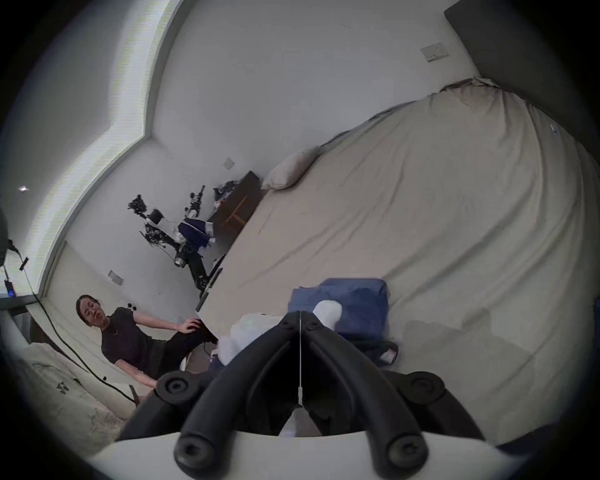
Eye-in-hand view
Find the distance between the spot at pixel column 322, row 201 and the camera. Give it in m. Round it. Format: JSON
Answer:
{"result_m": 0.72}
Work out how far the spot at pixel column 218, row 317 is from the camera's viewpoint. Give it in m. Round it. Format: JSON
Answer:
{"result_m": 0.72}
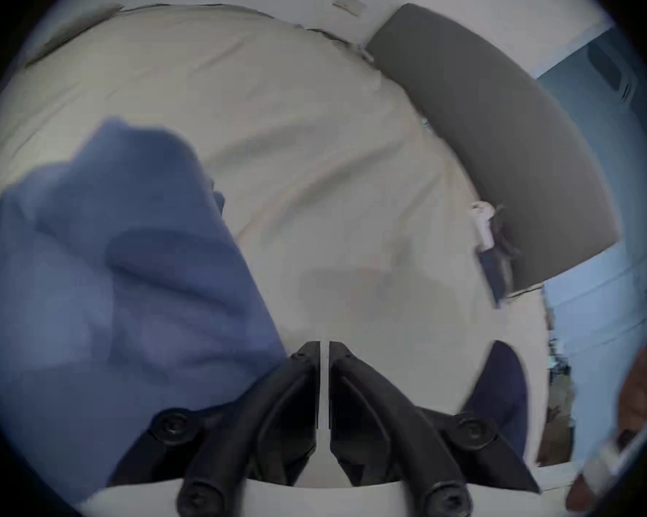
Find the distance between the spot at pixel column 414, row 82 and the camera. Give it in m. Round it. Format: JSON
Answer:
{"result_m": 0.64}
Work out how far the spot at pixel column 338, row 80 is from the camera's viewpoint. Give it in m. Round it. Format: JSON
Answer:
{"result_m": 0.32}
